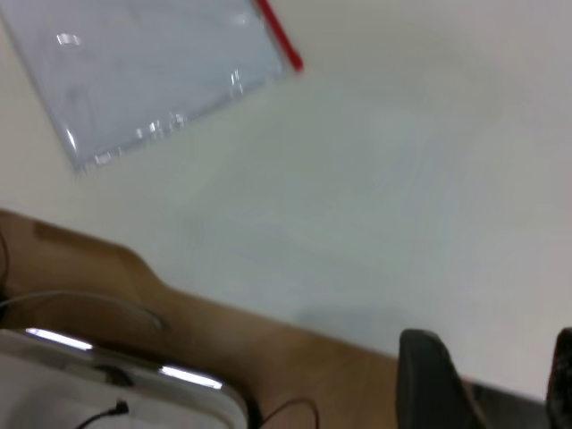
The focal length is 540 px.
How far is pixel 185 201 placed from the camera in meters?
0.502

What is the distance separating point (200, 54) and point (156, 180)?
0.128 m

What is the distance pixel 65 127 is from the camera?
0.509m

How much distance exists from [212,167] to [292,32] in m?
0.151

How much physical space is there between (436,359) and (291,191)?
40.1 cm

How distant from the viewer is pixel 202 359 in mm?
1144

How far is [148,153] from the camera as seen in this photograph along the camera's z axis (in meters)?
0.507

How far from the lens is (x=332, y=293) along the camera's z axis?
492 millimetres

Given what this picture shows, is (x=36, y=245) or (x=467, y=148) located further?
(x=36, y=245)

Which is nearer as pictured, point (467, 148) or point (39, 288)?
point (467, 148)

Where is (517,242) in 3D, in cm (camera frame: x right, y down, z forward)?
(21.5, 2.1, 49.9)

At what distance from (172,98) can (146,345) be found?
2.505 ft

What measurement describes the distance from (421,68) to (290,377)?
2.590 feet

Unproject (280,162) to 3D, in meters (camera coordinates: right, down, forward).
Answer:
(-0.001, -0.053, 0.507)

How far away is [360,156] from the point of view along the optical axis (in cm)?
50.8

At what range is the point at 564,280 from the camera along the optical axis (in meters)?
0.495

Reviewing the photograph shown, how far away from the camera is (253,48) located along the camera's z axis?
51.9 cm

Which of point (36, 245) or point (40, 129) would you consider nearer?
point (40, 129)

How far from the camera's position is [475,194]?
0.504 meters

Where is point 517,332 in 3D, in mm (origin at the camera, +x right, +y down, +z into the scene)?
(210, 102, 489)

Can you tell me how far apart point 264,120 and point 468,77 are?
19.7 centimetres
